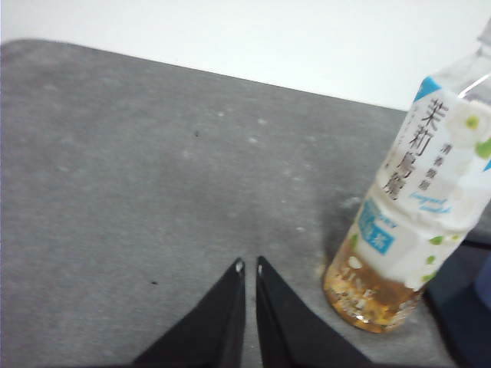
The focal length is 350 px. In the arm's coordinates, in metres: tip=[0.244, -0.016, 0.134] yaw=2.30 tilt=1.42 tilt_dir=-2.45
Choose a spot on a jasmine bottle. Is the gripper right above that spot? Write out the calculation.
Jasmine bottle: pixel (419, 221)
Where the gripper would land: below the picture
Offset right in the picture: about 0.099 m
Offset up in the picture: about 0.070 m
Picture right, in the arm's axes = (cos(yaw), sin(yaw)) = (cos(2.30), sin(2.30)) = (-0.666, 0.746)
Picture up, in the arm's axes = (-sin(yaw), cos(yaw)) = (-0.746, -0.666)
Move = offset right * picture right + offset up * picture up = 0.099 * (-0.666, 0.746) + 0.070 * (-0.746, -0.666) = (-0.118, 0.027) m
Goal = tip + move = (0.244, -0.016) + (-0.118, 0.027) = (0.126, 0.011) m
Length of the move = sqrt((-0.118)^2 + 0.027^2) = 0.121 m
Lined up (within 0.02 m)? 0.121 >= 0.02, so no
